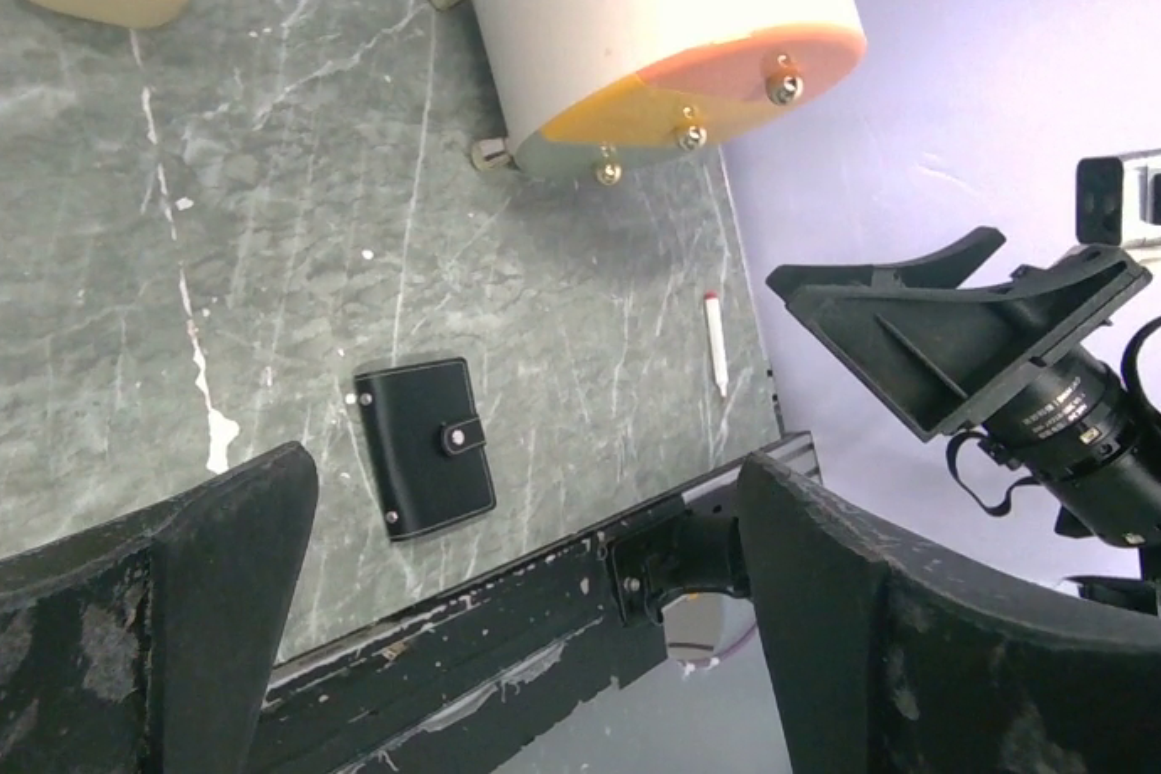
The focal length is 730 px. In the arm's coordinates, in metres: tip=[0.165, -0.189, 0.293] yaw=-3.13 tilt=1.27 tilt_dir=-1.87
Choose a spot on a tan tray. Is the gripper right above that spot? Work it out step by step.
Tan tray: pixel (127, 4)
Spot straight below the gripper: (111, 512)
Error right in the picture ≈ -0.038 m (measured in the arm's xy plane; from this camera angle, the point appears right of the landing spot)
Error up in the picture ≈ 0.247 m
Picture right, in the arm's axes = (cos(yaw), sin(yaw)) = (cos(-3.13), sin(-3.13)) = (-1.000, -0.012)
Picture up, in the arm's axes = (-sin(yaw), cos(yaw)) = (0.012, -1.000)
Move = error right × picture right + error up × picture up = -0.038 × (-1.000, -0.012) + 0.247 × (0.012, -1.000) = (0.041, -0.247) m
New position = tip + move = (0.165, -0.189) + (0.041, -0.247) = (0.206, -0.436) m
Distance to move = √(0.041² + (-0.247)²) = 0.250 m
Lined up (within 0.02 m)? 0.250 ≥ 0.02, so no
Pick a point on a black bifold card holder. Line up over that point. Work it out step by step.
Black bifold card holder: pixel (414, 399)
Spot straight below the gripper: (111, 512)
Error right in the picture ≈ 0.156 m
Error up in the picture ≈ 0.078 m
Picture right, in the arm's axes = (cos(yaw), sin(yaw)) = (cos(-3.13), sin(-3.13)) = (-1.000, -0.012)
Picture up, in the arm's axes = (-sin(yaw), cos(yaw)) = (0.012, -1.000)
Move = error right × picture right + error up × picture up = 0.156 × (-1.000, -0.012) + 0.078 × (0.012, -1.000) = (-0.155, -0.080) m
New position = tip + move = (0.165, -0.189) + (-0.155, -0.080) = (0.010, -0.269) m
Distance to move = √((-0.155)² + (-0.080)²) = 0.174 m
Lined up before the move (within 0.02 m)? 0.174 ≥ 0.02, so no
